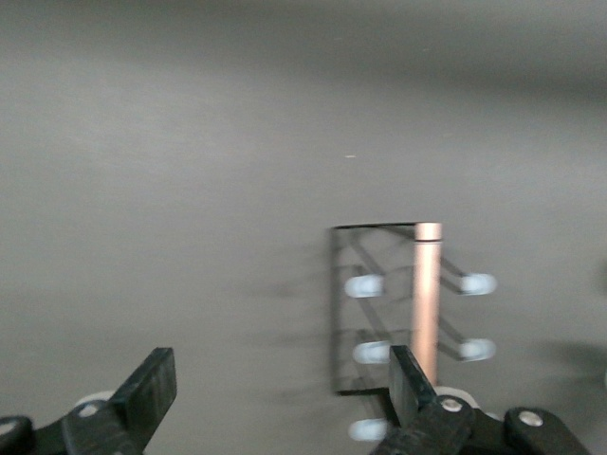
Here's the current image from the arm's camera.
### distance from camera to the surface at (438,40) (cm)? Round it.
47

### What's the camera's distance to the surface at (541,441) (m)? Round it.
0.09

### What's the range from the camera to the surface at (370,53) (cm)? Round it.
47

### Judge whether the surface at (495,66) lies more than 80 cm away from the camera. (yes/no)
No

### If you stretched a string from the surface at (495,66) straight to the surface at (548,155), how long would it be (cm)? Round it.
14

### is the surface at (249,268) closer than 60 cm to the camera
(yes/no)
Yes

